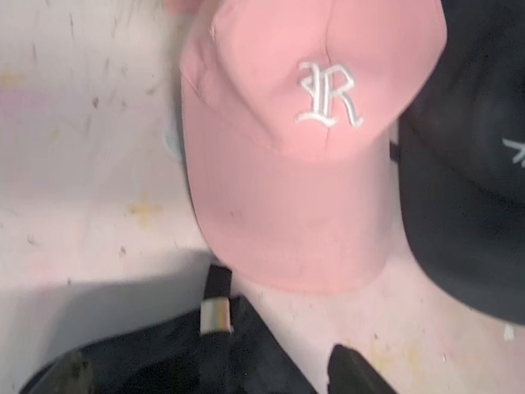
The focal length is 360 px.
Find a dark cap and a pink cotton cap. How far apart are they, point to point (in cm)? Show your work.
Dark cap: at (524, 118), depth ~ 25.6 cm
Pink cotton cap: at (315, 41), depth ~ 22.5 cm
Offset across the image ~ 16.2 cm
Depth offset = 25.6 - 22.5 = 3.1 cm
Straight-line distance = sqrt(offset across the image**2 + depth offset**2) = sqrt(16.2**2 + 3.1**2) = 16.5 cm
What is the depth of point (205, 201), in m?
0.254
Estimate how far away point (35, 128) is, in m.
0.257
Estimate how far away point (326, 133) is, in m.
0.228
